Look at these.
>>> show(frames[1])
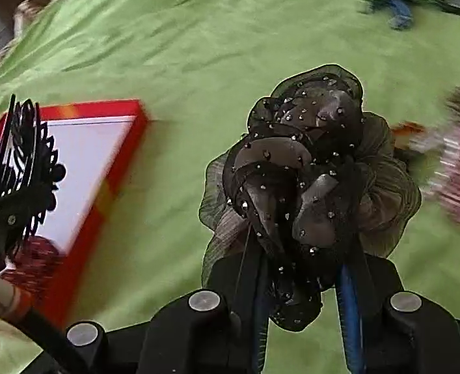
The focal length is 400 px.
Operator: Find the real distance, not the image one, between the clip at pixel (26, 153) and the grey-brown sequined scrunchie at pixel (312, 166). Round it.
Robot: approx. 0.20m
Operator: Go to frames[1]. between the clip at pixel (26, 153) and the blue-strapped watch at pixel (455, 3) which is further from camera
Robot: the blue-strapped watch
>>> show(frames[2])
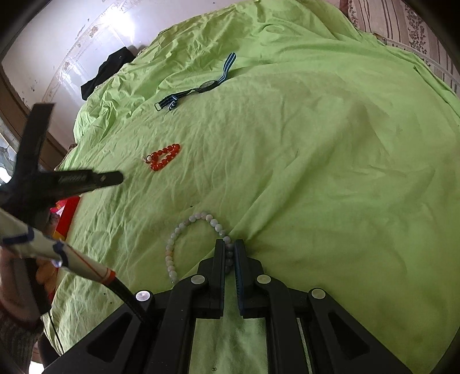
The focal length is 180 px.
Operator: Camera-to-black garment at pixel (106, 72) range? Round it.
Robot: approx. 0.48m
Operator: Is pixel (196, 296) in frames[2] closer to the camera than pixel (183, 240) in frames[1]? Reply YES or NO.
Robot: YES
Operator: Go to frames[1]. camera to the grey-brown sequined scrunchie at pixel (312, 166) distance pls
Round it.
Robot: approx. 0.11m
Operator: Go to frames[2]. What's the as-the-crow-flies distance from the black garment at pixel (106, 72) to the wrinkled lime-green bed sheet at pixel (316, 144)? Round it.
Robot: approx. 0.86m
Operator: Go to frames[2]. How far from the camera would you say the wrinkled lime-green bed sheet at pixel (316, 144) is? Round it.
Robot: approx. 0.12m
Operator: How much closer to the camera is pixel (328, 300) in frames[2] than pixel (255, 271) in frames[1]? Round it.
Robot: 0.04m
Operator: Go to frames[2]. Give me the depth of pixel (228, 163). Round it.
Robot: approx. 0.16m
